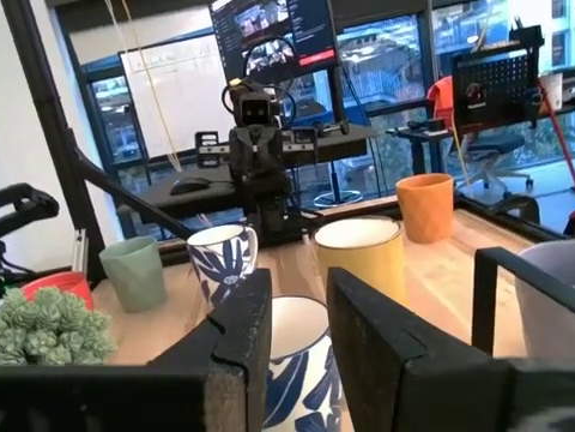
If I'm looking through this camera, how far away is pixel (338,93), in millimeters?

Estimated at 1371mm.

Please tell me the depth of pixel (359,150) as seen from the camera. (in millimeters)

Depth: 1089mm.

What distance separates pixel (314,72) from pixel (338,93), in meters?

The distance is about 0.281m.

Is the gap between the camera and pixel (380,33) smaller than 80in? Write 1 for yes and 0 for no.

0

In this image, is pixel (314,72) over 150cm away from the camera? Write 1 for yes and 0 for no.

0

